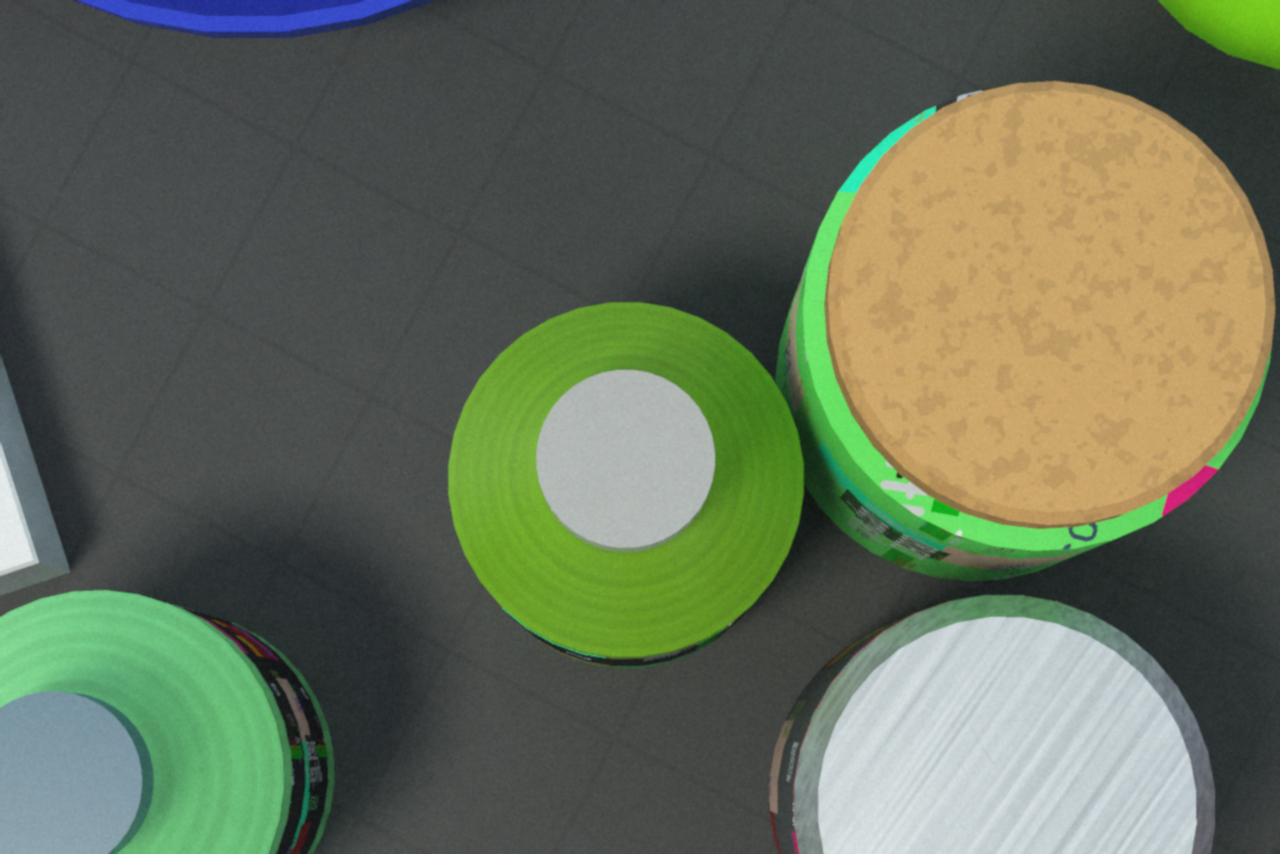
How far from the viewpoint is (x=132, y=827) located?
21.03 inches

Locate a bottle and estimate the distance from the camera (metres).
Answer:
[626, 483], 0.542 metres

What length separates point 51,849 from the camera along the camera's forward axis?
530mm

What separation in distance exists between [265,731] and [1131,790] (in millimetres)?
152

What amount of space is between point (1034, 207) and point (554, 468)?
0.093 meters

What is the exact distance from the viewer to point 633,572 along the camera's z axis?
0.562 metres

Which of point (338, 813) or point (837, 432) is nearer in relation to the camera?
point (837, 432)

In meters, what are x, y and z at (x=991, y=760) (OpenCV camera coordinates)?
(0.061, 0.058, 0.564)

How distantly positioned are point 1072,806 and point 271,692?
5.74 inches

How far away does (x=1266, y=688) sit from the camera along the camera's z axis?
2.214 feet

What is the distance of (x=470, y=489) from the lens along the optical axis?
0.578 metres

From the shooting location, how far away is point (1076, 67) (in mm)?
687

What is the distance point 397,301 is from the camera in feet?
2.239

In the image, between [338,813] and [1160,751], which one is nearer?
[1160,751]

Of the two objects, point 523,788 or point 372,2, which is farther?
point 523,788

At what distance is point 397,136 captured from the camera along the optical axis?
0.686 meters

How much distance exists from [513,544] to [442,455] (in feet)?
0.365

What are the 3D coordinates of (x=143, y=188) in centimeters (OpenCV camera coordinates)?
(-10.5, -5.0, 68.5)
